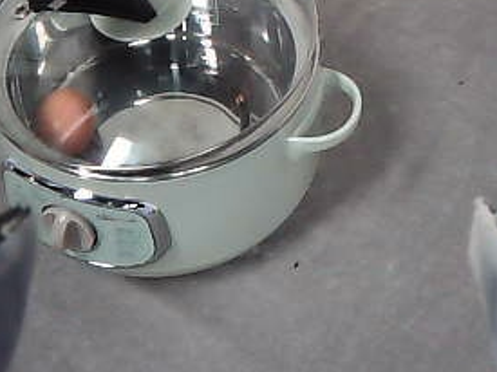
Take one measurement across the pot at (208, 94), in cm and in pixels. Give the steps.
True size ≈ 23.0 cm
Edge pixels: (3, 172), (317, 33)
Size in pixels = √((317 - 3)² + (172 - 33)²) = 343 px
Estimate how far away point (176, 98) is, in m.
0.68
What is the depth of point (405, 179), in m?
0.66
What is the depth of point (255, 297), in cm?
58.6
